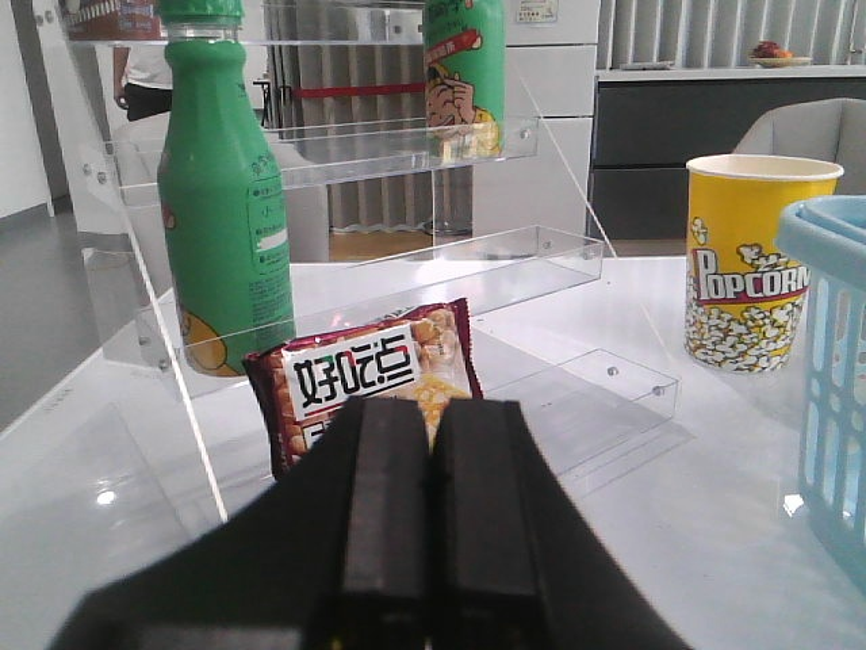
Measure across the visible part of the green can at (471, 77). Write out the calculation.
Actual span ≈ 6.1 cm
Endpoints: (426, 77), (504, 77)
Span in the image = 504 - 426 = 78 px
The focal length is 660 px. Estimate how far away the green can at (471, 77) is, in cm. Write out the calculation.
Depth = focal length * actual span / span in the image = 660 * 6.1 / 78 = 51.6 cm
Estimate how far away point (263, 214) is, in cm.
35.9
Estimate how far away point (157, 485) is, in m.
0.455
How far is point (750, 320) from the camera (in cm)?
56.8
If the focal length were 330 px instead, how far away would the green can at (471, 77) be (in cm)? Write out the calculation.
Depth = focal length * actual span / span in the image = 330 * 6.1 / 78 = 25.8 cm
